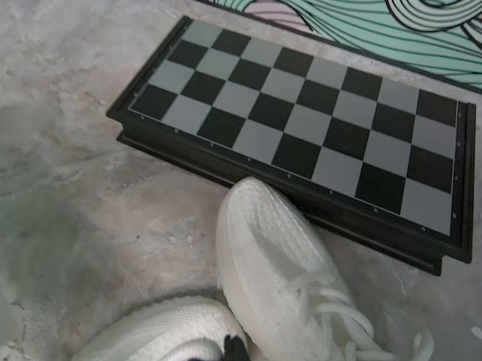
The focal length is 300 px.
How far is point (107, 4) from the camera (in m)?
0.457
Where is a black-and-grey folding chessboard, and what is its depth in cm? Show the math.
Location: (233, 105)
Edge pixels: (149, 60), (472, 197)
Apparent span = √((472 - 149)² + (197 - 60)²) = 351 px
Actual span ≈ 31.7 cm
Depth = focal length · actual span / apparent span = 300 · 31.7 / 351 = 27.1 cm
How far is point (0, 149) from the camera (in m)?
0.337
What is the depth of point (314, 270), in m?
0.204
